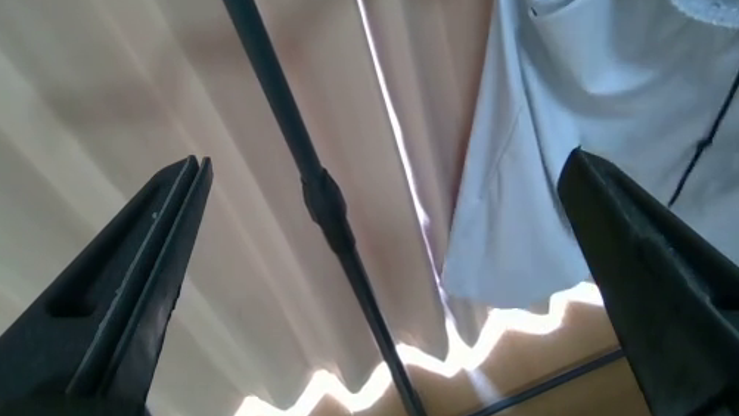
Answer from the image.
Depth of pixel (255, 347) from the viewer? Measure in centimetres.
About 97.7 centimetres.
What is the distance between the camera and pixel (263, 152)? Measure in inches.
About 25.9 inches.
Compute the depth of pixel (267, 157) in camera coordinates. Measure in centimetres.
About 66.8 centimetres.
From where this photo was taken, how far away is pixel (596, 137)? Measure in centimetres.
About 58.3 centimetres.
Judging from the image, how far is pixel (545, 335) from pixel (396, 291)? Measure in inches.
About 16.0 inches.
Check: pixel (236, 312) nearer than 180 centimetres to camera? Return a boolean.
True
